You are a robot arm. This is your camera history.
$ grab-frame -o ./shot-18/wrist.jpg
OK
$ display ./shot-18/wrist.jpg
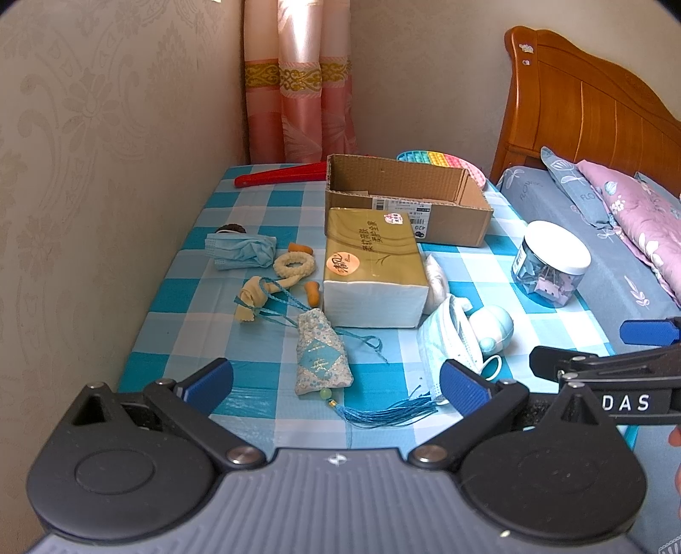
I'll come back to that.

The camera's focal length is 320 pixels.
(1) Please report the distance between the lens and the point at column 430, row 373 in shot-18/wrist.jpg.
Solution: 27.3 centimeters, roughly.
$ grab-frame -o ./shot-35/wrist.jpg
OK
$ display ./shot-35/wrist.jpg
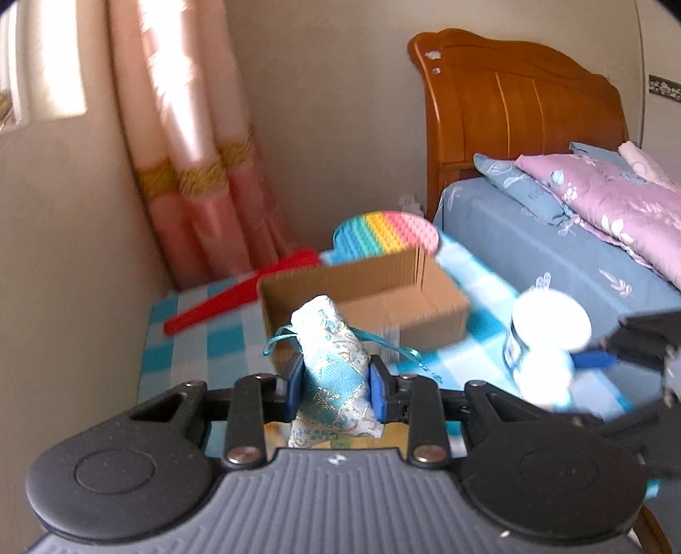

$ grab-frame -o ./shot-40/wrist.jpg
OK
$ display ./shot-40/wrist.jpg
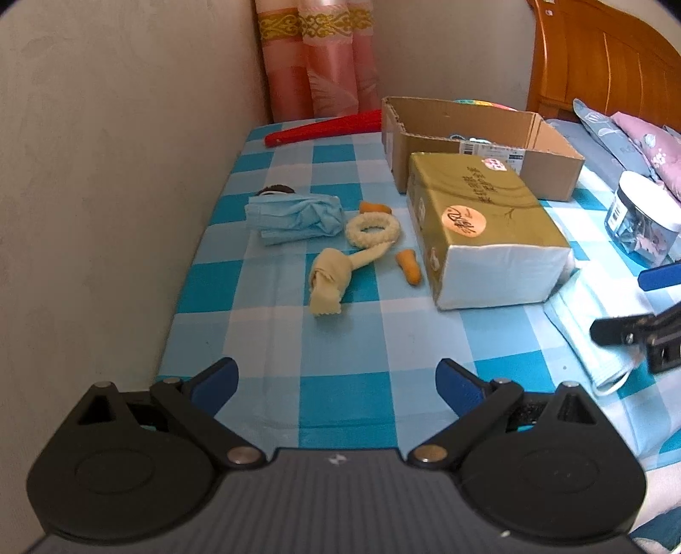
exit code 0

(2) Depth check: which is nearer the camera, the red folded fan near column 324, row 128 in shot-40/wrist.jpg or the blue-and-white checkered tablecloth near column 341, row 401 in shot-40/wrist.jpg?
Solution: The blue-and-white checkered tablecloth, by the look of it.
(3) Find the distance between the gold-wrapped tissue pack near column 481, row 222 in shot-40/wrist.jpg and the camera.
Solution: Depth: 18.8 centimeters.
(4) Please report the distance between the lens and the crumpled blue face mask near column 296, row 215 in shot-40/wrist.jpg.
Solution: About 26.7 centimeters from the camera.
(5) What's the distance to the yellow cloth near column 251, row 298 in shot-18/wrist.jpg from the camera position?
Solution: 30.7 centimeters, roughly.
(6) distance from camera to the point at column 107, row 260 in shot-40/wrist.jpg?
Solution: 15.6 centimeters or so.
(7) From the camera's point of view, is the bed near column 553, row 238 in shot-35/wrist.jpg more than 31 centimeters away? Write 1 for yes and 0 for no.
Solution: 1
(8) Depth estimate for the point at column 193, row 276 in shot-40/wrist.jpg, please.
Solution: Roughly 26.3 centimeters from the viewpoint.
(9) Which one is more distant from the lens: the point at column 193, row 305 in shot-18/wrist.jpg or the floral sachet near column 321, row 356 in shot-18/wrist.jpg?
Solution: The point at column 193, row 305 in shot-18/wrist.jpg sits farther back.
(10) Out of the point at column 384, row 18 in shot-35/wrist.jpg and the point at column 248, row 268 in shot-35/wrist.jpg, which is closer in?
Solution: The point at column 248, row 268 in shot-35/wrist.jpg is closest.
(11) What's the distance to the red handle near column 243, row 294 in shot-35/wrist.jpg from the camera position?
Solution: I'd estimate 48.4 centimeters.
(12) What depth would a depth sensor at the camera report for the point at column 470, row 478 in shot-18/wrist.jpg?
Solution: It's 4.9 centimeters away.
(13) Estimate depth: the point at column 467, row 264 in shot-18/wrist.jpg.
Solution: The camera is 39.9 centimeters from the point at column 467, row 264 in shot-18/wrist.jpg.
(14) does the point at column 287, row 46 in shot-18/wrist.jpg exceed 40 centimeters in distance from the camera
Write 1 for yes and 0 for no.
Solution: 1
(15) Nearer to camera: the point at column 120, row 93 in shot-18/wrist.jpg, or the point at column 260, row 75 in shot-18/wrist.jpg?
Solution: The point at column 120, row 93 in shot-18/wrist.jpg is in front.
